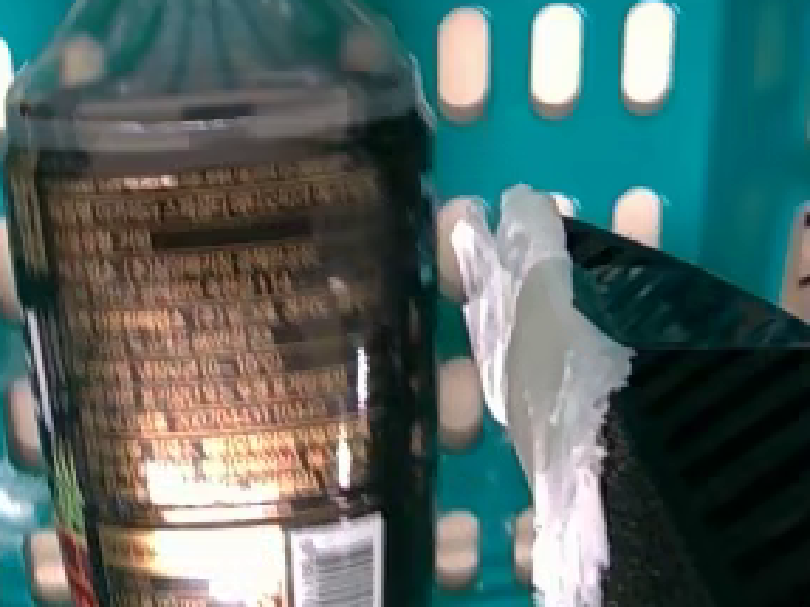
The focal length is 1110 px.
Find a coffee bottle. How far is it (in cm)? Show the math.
Position in the image: (235, 309)
Endpoints: (18, 291), (430, 282)
Apparent size = √((430 - 18)² + (291 - 282)²) = 412 px
True size ≈ 6.0 cm
Depth = focal length · true size / apparent size = 1110 · 6.0 / 412 = 16.2 cm
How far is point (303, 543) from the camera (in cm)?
16.3
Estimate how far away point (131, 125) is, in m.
0.146
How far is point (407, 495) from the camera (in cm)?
17.1
